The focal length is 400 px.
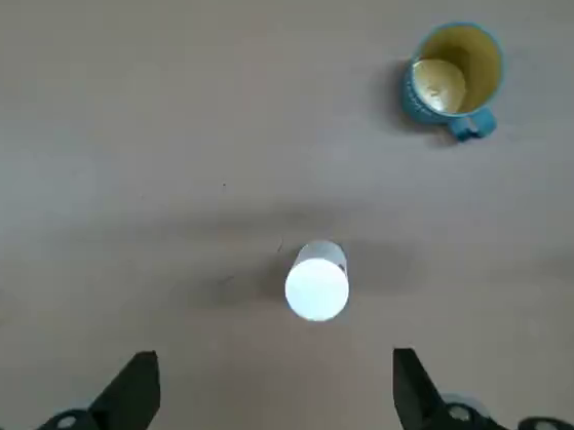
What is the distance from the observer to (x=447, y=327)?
0.457 metres

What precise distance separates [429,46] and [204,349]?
0.428m

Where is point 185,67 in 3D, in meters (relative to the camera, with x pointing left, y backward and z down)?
(0.118, -0.466, -0.173)

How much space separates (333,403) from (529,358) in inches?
9.29

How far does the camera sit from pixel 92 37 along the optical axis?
0.477 m

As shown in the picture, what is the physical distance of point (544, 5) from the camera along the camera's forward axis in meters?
0.408

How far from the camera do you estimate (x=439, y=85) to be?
0.428m

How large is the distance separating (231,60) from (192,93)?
0.060 m

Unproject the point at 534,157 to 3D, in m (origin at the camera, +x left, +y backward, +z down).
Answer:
(-0.273, -0.426, -0.064)

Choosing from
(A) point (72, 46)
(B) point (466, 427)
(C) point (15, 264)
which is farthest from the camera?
(C) point (15, 264)

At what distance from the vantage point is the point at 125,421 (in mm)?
116

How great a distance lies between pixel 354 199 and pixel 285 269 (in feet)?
0.380

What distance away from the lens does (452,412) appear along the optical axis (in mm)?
95

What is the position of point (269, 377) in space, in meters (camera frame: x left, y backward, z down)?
(0.021, -0.491, 0.200)

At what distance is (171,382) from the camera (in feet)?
1.668

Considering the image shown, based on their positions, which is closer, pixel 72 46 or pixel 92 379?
pixel 72 46

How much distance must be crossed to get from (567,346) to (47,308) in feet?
2.080

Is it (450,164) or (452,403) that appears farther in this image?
(450,164)

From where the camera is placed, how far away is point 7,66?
49.4 centimetres

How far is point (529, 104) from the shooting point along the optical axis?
421 millimetres

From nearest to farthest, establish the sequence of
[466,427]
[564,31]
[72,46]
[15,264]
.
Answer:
[466,427] → [564,31] → [72,46] → [15,264]

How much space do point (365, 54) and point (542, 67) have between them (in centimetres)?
19.1
